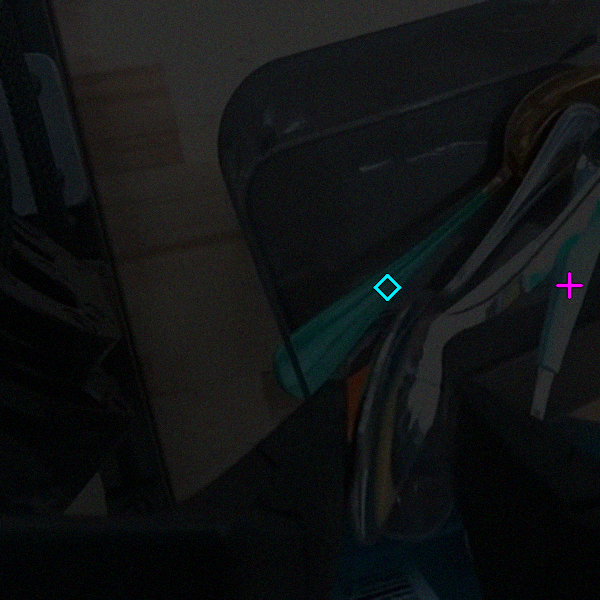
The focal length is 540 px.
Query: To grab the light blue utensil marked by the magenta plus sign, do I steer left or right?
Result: right
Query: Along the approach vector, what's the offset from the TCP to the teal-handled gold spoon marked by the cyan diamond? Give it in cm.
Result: about 8.4 centimeters
